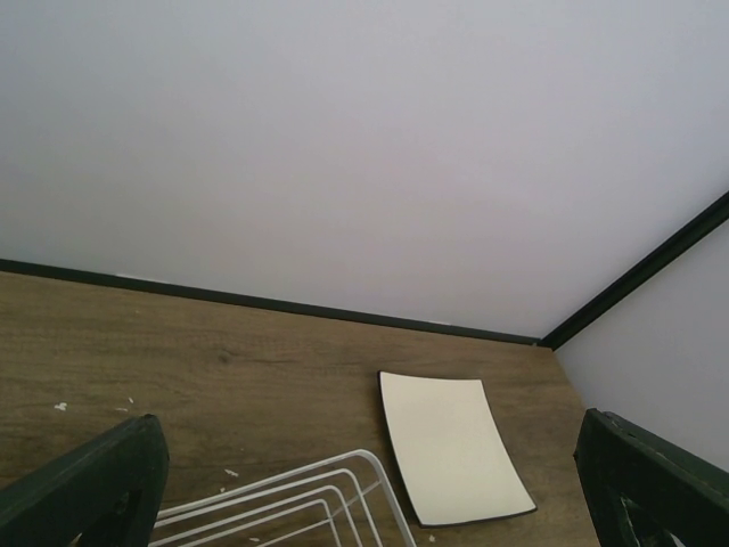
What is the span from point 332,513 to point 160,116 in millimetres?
468

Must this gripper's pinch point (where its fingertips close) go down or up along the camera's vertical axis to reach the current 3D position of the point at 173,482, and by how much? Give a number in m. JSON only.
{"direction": "down", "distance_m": 0.172}

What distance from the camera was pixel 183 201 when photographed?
53.3cm

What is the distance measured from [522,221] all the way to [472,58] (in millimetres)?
303

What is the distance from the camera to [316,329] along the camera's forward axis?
2.244 feet

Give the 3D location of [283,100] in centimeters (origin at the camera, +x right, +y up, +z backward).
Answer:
(-9.2, 18.8, -47.2)

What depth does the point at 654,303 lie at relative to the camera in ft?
2.878

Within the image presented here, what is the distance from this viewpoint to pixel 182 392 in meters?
0.514

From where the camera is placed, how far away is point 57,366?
1.524 feet

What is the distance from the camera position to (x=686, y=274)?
839mm

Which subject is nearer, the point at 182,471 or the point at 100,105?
the point at 100,105

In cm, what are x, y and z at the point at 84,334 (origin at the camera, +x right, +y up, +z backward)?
(-32.3, -6.5, -50.1)

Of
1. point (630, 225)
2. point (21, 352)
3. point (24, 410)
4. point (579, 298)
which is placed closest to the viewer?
point (24, 410)

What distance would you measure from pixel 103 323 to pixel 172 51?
314 mm

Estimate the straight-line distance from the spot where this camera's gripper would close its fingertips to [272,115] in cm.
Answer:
45.2

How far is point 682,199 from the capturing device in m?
0.776

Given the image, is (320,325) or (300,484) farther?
(320,325)

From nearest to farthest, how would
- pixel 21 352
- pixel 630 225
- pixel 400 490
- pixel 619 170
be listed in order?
1. pixel 21 352
2. pixel 400 490
3. pixel 619 170
4. pixel 630 225

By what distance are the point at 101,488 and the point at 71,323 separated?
52.1cm

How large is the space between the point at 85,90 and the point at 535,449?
792 mm

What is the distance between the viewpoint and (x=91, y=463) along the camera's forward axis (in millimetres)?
71

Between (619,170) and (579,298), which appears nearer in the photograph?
(619,170)

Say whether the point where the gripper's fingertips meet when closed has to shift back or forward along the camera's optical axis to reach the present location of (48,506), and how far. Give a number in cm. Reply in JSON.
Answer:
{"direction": "back", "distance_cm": 3.3}

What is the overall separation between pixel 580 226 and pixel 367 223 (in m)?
0.385

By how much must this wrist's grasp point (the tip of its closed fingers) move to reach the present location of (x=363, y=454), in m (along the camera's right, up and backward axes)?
(-0.006, -0.142, -0.351)

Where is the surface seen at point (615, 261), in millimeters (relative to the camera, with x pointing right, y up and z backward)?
(484, 31, -869)

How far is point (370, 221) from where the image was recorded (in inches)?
24.93
